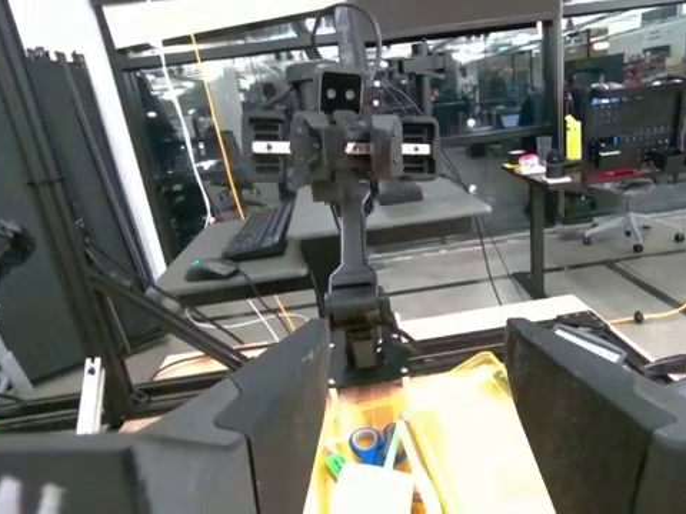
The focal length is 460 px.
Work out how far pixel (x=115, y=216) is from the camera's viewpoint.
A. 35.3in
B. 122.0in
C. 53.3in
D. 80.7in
B
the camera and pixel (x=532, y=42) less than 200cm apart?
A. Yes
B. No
B
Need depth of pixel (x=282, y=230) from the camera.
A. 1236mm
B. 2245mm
A
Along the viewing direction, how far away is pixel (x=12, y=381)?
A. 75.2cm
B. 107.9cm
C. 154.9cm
C
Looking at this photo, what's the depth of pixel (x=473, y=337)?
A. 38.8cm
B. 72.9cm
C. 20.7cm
B
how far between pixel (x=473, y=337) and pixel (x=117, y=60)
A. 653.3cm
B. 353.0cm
B
